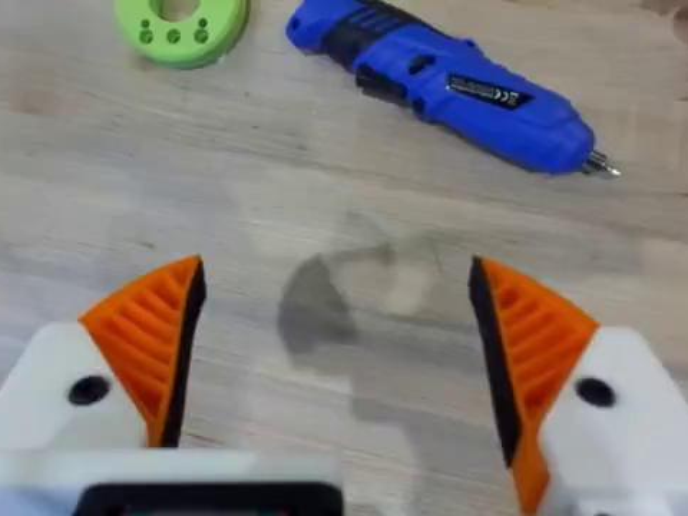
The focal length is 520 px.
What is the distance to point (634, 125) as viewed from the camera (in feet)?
1.136

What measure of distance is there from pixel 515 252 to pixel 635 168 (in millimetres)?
95

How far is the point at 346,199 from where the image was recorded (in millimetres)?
361

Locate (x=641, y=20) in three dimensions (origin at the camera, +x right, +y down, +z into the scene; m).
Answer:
(0.195, -0.156, 0.345)

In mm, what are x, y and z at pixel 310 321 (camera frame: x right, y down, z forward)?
(-23, 44, 364)

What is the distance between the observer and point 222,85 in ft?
1.199

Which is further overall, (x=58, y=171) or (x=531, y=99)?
(x=58, y=171)

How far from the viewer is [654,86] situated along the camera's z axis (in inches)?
13.58

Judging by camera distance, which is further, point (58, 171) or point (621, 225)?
point (58, 171)

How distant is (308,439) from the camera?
36.5 centimetres

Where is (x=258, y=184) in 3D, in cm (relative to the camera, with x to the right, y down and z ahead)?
(-6.0, -5.2, 36.5)

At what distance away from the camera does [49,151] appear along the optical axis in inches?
14.78

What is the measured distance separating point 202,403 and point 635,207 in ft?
1.059

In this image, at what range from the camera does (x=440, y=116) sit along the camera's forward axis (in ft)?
1.069

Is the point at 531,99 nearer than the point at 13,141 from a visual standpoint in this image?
Yes

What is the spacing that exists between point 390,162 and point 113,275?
0.212 m

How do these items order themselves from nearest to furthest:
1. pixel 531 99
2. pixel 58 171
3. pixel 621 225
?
1. pixel 531 99
2. pixel 621 225
3. pixel 58 171

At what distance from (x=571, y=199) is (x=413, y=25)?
15.3cm

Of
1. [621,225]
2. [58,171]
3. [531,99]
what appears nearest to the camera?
[531,99]

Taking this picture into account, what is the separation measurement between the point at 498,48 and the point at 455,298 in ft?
0.562

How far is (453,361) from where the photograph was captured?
357 mm

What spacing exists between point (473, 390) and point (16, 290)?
13.15 inches

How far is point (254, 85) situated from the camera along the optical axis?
364 millimetres
